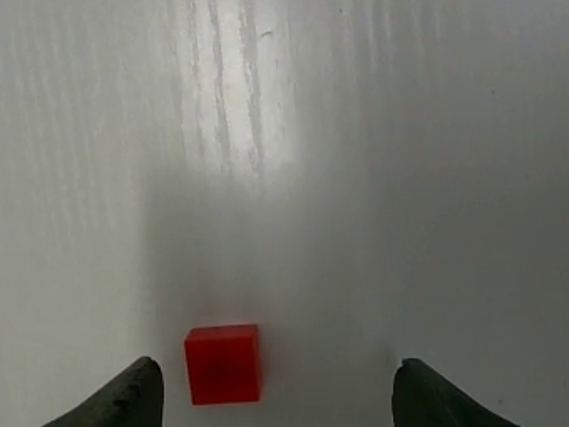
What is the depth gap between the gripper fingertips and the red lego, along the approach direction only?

0.6 centimeters.

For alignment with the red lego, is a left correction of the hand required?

Yes.

